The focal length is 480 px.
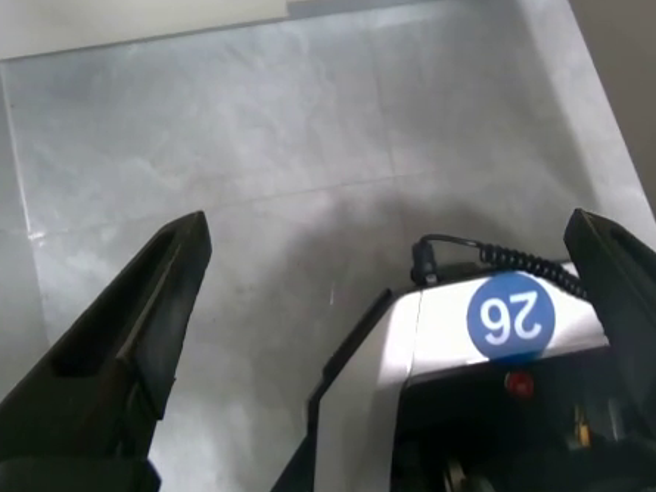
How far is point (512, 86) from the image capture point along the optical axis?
26.55 inches

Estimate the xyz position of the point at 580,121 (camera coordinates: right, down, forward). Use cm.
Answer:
(37.3, -18.4, 68.5)

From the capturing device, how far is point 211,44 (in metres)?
0.653

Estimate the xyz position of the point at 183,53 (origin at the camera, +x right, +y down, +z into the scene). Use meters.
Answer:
(-0.192, -0.257, 0.653)

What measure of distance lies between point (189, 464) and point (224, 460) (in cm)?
5.2

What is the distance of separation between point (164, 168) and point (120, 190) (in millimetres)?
67

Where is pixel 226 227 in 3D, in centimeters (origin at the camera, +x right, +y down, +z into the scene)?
(-14.2, -2.6, 68.6)

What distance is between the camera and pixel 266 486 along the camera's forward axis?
2.358 feet

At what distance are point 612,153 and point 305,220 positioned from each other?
1.544 feet

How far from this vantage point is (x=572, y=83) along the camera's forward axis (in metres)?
0.679

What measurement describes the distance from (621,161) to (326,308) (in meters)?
0.496

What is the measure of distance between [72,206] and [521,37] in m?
0.669

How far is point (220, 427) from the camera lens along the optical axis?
28.22 inches

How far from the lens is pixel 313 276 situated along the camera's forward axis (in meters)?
0.704

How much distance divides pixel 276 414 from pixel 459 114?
51.6cm

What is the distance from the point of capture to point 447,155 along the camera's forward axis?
0.681 m

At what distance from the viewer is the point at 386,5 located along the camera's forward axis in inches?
25.86

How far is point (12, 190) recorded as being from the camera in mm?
646
